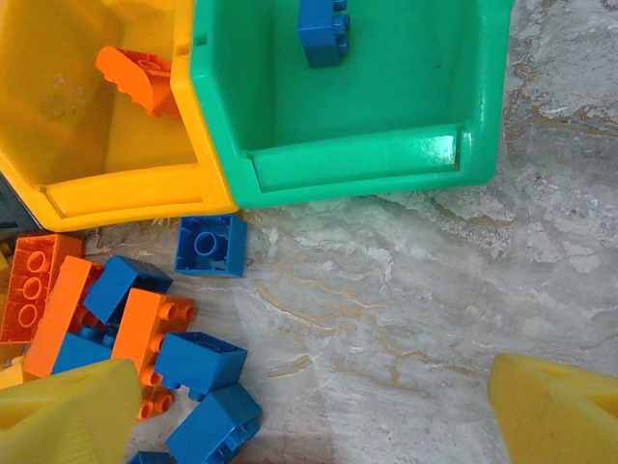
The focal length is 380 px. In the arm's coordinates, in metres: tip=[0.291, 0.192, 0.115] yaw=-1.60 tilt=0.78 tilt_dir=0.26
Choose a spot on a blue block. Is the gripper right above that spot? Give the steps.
Blue block: at (210, 248)
Where the gripper would land: (370, 361)
Offset right in the picture: about -0.083 m
Offset up in the picture: about 0.061 m
Picture right, in the arm's axes = (cos(yaw), sin(yaw)) = (cos(-1.60), sin(-1.60)) = (-0.029, -1.000)
Picture up, in the arm's axes = (-sin(yaw), cos(yaw)) = (1.000, -0.029)
Move = offset right * picture right + offset up * picture up = -0.083 * (-0.029, -1.000) + 0.061 * (1.000, -0.029) = (0.063, 0.081) m
New position = tip + move = (0.291, 0.192) + (0.063, 0.081) = (0.354, 0.273) m
Length of the move = sqrt(0.063^2 + 0.081^2) = 0.103 m
Lined up (within 0.02 m)? 0.103 >= 0.02, so no
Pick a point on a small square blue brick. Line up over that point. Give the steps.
Small square blue brick: at (198, 362)
Where the gripper would land: (370, 361)
Offset right in the picture: about -0.075 m
Offset up in the picture: about 0.002 m
Picture right, in the arm's axes = (cos(yaw), sin(yaw)) = (cos(-1.60), sin(-1.60)) = (-0.029, -1.000)
Picture up, in the arm's axes = (-sin(yaw), cos(yaw)) = (1.000, -0.029)
Move = offset right * picture right + offset up * picture up = -0.075 * (-0.029, -1.000) + 0.002 * (1.000, -0.029) = (0.004, 0.075) m
New position = tip + move = (0.291, 0.192) + (0.004, 0.075) = (0.295, 0.267) m
Length of the move = sqrt(0.004^2 + 0.075^2) = 0.075 m
Lined up before moving (within 0.02 m)? 0.075 >= 0.02, so no
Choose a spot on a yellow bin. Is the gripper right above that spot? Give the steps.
Yellow bin: at (89, 161)
Where the gripper would land: (370, 361)
Offset right in the picture: about -0.168 m
Offset up in the picture: about 0.123 m
Picture right, in the arm's axes = (cos(yaw), sin(yaw)) = (cos(-1.60), sin(-1.60)) = (-0.029, -1.000)
Picture up, in the arm's axes = (-sin(yaw), cos(yaw)) = (1.000, -0.029)
Move = offset right * picture right + offset up * picture up = -0.168 * (-0.029, -1.000) + 0.123 * (1.000, -0.029) = (0.128, 0.164) m
New position = tip + move = (0.291, 0.192) + (0.128, 0.164) = (0.419, 0.356) m
Length of the move = sqrt(0.128^2 + 0.164^2) = 0.208 m
Lined up (within 0.02 m)? 0.208 >= 0.02, so no
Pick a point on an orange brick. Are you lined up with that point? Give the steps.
Orange brick: at (65, 314)
Where the gripper would land: (370, 361)
Offset right in the picture: about -0.156 m
Offset up in the picture: about 0.025 m
Picture right, in the arm's axes = (cos(yaw), sin(yaw)) = (cos(-1.60), sin(-1.60)) = (-0.029, -1.000)
Picture up, in the arm's axes = (-sin(yaw), cos(yaw)) = (1.000, -0.029)
Move = offset right * picture right + offset up * picture up = -0.156 * (-0.029, -1.000) + 0.025 * (1.000, -0.029) = (0.030, 0.155) m
New position = tip + move = (0.291, 0.192) + (0.030, 0.155) = (0.321, 0.347) m
Length of the move = sqrt(0.030^2 + 0.155^2) = 0.158 m
Lined up (within 0.02 m)? 0.158 >= 0.02, so no
